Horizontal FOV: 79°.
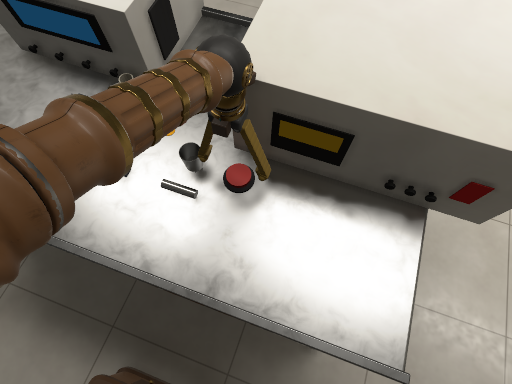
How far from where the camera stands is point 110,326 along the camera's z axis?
151.9 cm

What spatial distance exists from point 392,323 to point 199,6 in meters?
1.166

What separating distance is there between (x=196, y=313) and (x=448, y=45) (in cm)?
144.7

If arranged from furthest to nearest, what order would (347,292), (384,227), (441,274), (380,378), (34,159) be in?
(441,274)
(380,378)
(384,227)
(347,292)
(34,159)

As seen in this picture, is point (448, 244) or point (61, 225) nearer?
point (61, 225)

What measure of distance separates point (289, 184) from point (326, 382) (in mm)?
1067

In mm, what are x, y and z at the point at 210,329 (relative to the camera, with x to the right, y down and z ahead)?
(-220, 665, 1515)

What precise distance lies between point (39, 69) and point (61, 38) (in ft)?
0.579

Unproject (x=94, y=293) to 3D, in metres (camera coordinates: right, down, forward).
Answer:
(-0.815, 0.512, 1.581)

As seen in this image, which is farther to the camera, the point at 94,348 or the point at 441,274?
the point at 441,274

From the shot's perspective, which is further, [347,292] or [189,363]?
[189,363]

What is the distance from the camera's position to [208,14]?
45.03 inches

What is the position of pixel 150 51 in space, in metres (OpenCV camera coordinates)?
(-0.311, -0.415, 0.924)

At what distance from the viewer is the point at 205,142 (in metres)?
0.729

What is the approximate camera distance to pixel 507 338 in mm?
1502

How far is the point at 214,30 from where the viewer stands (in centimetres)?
112.9

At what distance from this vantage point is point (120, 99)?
300 mm

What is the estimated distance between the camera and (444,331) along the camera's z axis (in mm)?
1514

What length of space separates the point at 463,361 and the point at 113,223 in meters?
1.647

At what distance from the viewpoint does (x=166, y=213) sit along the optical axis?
84.3cm

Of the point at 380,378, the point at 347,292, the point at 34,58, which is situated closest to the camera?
the point at 347,292

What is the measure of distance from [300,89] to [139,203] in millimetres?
522

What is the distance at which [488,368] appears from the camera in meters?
1.450
